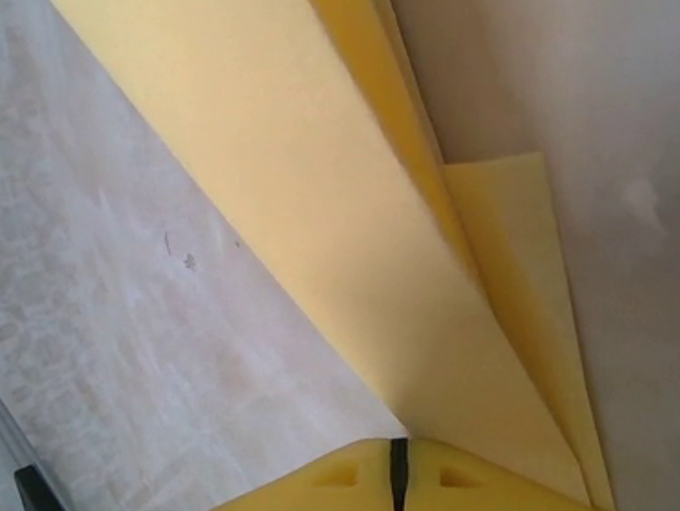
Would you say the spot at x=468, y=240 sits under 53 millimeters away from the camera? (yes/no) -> No
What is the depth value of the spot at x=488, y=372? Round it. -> 7 centimeters or so.
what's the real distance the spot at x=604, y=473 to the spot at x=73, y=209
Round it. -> About 17 centimeters.
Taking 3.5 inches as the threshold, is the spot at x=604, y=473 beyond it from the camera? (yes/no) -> No
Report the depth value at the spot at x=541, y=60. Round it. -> 6 centimeters, roughly.
